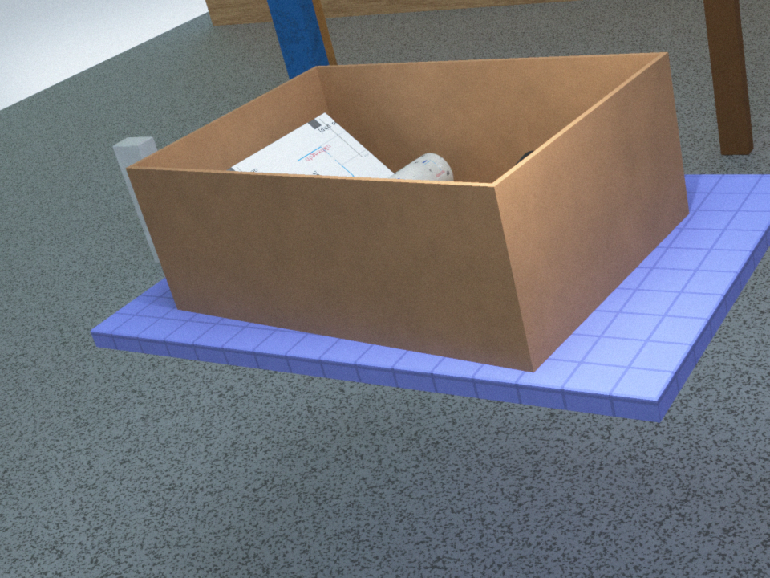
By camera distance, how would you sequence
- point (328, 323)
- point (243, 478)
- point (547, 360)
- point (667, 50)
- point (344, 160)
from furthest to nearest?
point (667, 50)
point (243, 478)
point (344, 160)
point (328, 323)
point (547, 360)

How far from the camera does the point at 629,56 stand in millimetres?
1366

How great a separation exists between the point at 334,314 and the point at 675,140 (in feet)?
1.594

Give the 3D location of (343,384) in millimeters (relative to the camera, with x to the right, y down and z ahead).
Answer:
(-95, 221, 2510)

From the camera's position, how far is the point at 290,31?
13.628ft

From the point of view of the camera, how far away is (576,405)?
3.732 ft

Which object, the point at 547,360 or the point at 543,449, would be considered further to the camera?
the point at 543,449

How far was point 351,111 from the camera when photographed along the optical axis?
1712mm

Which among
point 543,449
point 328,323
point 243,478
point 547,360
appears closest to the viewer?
point 547,360

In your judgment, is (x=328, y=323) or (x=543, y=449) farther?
(x=543, y=449)

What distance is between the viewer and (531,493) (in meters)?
1.992

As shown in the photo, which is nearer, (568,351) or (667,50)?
(568,351)

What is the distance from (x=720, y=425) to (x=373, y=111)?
90.8cm

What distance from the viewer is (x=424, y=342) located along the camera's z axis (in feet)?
4.136

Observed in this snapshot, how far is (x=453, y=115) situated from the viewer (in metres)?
1.588

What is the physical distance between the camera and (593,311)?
126.1cm

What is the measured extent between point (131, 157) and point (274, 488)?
1464mm

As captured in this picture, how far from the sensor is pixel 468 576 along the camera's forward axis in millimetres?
1834

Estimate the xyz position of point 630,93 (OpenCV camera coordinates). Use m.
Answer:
(0.289, -0.229, 1.277)

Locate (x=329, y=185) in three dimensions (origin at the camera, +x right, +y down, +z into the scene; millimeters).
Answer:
(-63, -118, 1230)

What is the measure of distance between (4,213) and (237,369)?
2124mm

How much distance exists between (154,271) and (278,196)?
2222 millimetres

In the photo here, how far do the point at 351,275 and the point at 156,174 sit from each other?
328mm
